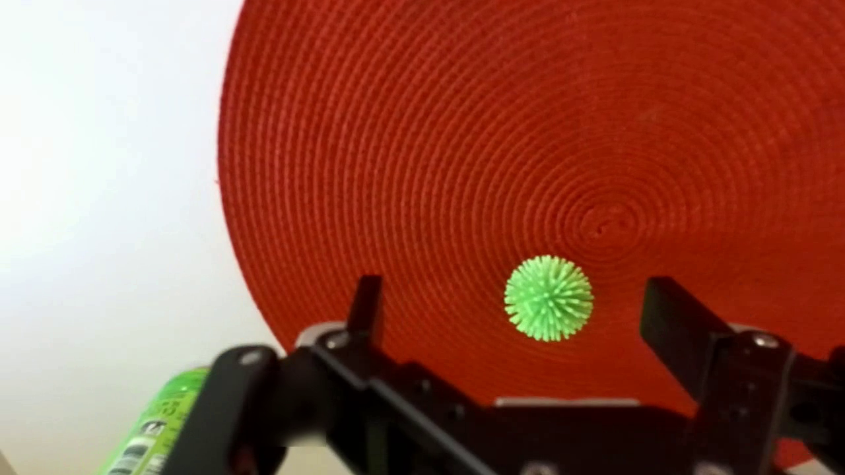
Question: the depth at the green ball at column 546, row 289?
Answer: Depth: 208mm.

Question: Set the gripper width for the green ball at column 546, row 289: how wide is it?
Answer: It's about 38mm across.

